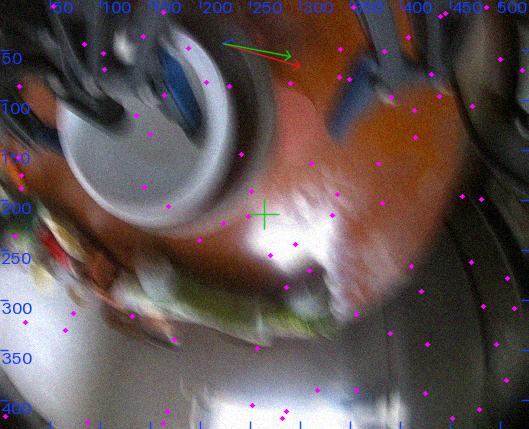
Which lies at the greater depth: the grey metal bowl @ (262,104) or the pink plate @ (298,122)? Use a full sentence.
For the grey metal bowl @ (262,104) versus the pink plate @ (298,122), the deeper object is the pink plate.
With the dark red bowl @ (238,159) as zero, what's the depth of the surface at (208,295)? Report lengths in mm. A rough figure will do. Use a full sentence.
The range offset of the surface at (208,295) beyond the dark red bowl @ (238,159) is 225mm.
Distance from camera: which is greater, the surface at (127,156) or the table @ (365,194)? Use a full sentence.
Looking at the surface at (127,156) and the table @ (365,194), the one further back is the table @ (365,194).
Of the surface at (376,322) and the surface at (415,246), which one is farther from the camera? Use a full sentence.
Comparing the surface at (415,246) with the surface at (376,322), the object at greater depth is the surface at (376,322).
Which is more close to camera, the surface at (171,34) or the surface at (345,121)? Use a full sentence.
Of the surface at (171,34) and the surface at (345,121), the camera is closer to the surface at (171,34).
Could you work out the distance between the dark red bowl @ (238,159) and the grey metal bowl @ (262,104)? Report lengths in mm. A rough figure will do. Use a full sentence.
A straight line from the dark red bowl @ (238,159) to the grey metal bowl @ (262,104) would be 33mm long.
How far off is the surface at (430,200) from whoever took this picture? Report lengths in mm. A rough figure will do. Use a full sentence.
The camera's distance to the surface at (430,200) comes out to 184mm.
